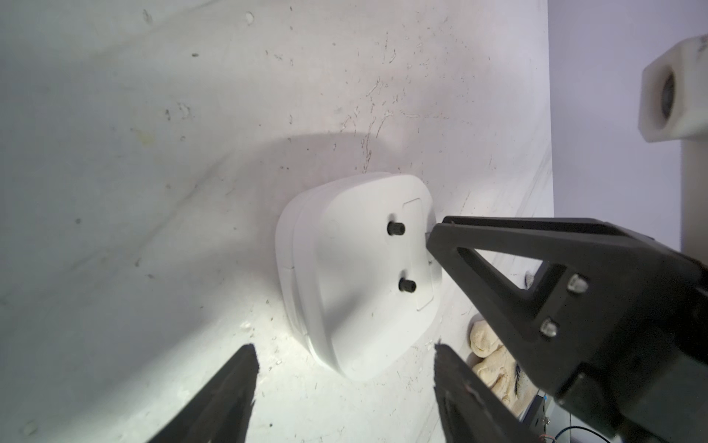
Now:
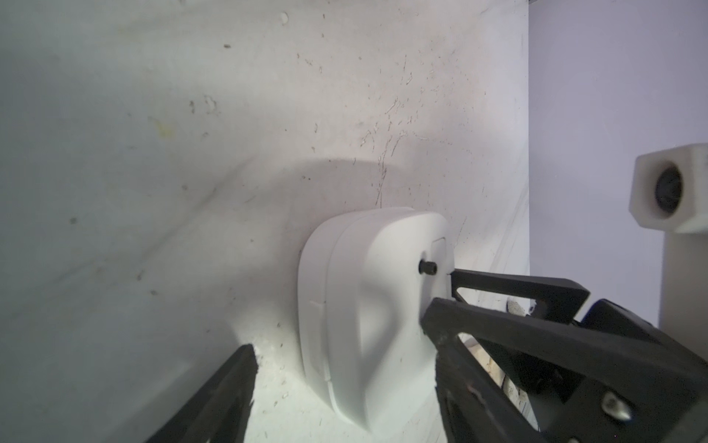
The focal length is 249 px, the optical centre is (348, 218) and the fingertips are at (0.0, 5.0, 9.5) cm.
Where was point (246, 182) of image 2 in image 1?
[224, 176]
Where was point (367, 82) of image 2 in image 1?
[344, 67]
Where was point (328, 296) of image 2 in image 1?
[294, 262]
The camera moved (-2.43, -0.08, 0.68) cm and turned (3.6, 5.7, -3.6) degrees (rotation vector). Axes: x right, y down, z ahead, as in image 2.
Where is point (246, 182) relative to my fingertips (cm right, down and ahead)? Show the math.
Match in image 1: (224, 176)
Lens distortion: small
With the camera's turn undone = (224, 176) rotated by (-3.6, -5.7, 3.6) degrees = (195, 181)
Parallax in x = 195 − 246 = -51 px
Pixels from centre = 195 − 348 = -153 px
Depth = (focal length × move right − pixels from centre × move ahead) ÷ parallax = (249 × (-2.43) − (-153) × 0.68) ÷ (-51) = (-605.07 − (-104.04)) ÷ (-51) = -501.03 ÷ (-51) = 9.8 cm
Right of the camera = (x − centre x) × depth ÷ focal length = (246 − 348) × 9.8 ÷ 249 = -4.0 cm
Down from the camera = (y − centre y) × depth ÷ focal length = (182 − 218) × 9.8 ÷ 249 = -1.4 cm
Offset = (right, down, depth) − fingertips = (-4.0, -1.4, 9.8) − (0.0, 5.0, 9.5) = (-4.0, -6.4, 0.3) cm
Between the fingers? no
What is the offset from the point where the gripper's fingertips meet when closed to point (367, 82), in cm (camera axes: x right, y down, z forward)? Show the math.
Match in image 1: (344, 67)
Lens distortion: small
With the camera's turn undone = (344, 67) rotated by (-3.6, -5.7, 3.6) degrees = (328, 86)
Parallax in x = 328 − 367 = -39 px
Pixels from centre = 328 − 348 = -20 px
Depth = (focal length × move right − pixels from centre × move ahead) ÷ parallax = (249 × (-2.43) − (-20) × 0.68) ÷ (-39) = (-605.07 − (-13.6)) ÷ (-39) = -591.47 ÷ (-39) = 15.2 cm
Right of the camera ≈ 1.2 cm
Down from the camera ≈ -7.8 cm
Offset = (right, down, depth) − fingertips = (1.2, -7.8, 15.2) − (0.0, 5.0, 9.5) = (1.2, -12.8, 5.7) cm
Between the fingers? no
